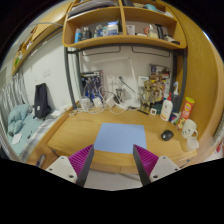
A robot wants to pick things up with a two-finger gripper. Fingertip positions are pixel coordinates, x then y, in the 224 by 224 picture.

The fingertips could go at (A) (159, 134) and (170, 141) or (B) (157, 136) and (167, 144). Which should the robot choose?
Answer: A

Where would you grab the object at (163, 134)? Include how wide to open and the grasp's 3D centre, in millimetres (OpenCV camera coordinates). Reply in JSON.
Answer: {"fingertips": [[162, 132], [172, 140]], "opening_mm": 82, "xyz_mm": [313, 139, 414]}

